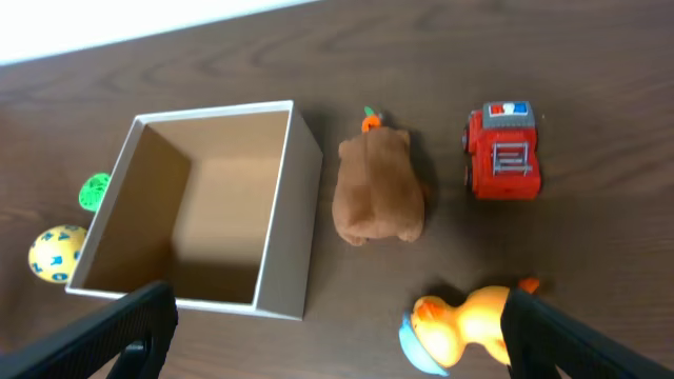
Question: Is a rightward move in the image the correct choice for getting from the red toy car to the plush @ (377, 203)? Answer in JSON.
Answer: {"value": "no"}

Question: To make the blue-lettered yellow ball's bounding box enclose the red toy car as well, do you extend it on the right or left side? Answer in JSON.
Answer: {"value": "right"}

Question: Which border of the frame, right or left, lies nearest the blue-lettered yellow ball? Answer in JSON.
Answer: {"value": "left"}

